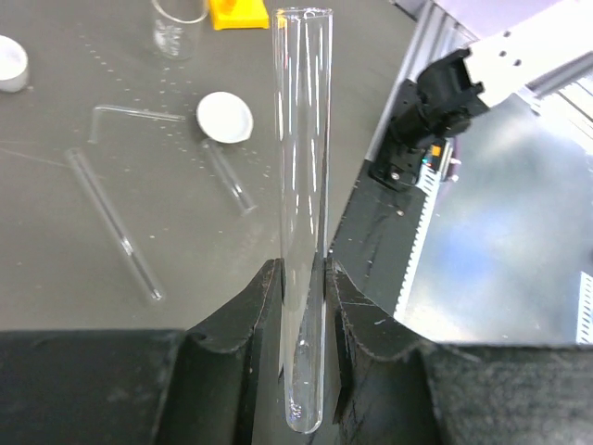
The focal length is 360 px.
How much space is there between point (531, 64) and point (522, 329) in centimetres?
39.3

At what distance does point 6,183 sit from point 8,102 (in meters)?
0.086

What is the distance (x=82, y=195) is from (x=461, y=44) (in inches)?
27.37

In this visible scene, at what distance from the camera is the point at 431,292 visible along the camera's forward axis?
509 mm

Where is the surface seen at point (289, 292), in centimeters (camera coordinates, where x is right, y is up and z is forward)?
(-0.4, -2.6, 13.8)

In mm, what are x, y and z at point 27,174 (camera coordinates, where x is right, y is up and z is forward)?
(-270, 48, 352)

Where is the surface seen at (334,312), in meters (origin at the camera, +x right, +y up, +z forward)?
(0.008, -0.023, 0.093)

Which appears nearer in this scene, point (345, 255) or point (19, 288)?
point (19, 288)

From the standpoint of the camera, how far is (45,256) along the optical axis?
34.2cm

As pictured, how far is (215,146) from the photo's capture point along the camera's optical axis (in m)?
0.436

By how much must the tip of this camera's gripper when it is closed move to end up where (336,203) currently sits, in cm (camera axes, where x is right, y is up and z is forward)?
(4.7, 4.5, 33.6)

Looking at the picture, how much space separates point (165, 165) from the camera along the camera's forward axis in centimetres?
40.8

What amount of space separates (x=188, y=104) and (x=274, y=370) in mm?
405

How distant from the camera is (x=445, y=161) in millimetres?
582

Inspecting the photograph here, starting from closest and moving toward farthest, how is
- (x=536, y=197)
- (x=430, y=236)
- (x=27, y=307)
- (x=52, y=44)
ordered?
1. (x=27, y=307)
2. (x=52, y=44)
3. (x=430, y=236)
4. (x=536, y=197)

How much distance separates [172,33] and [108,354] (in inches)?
17.77

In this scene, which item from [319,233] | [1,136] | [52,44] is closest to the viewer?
[319,233]

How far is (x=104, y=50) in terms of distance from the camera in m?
0.413

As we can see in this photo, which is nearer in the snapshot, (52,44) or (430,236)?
(52,44)

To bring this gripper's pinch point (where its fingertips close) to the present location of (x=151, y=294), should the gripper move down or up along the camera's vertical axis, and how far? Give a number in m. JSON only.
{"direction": "down", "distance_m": 0.054}

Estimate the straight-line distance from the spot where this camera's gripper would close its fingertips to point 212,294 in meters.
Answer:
0.270

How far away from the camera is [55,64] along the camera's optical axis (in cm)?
38.8

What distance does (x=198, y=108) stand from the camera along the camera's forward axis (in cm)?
41.7

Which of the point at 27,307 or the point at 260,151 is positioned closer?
the point at 27,307

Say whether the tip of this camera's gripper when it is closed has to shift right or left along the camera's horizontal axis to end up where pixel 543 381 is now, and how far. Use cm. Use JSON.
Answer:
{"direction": "right", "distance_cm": 2.0}

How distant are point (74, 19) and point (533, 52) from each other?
1.662 feet

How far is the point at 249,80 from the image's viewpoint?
1.576ft
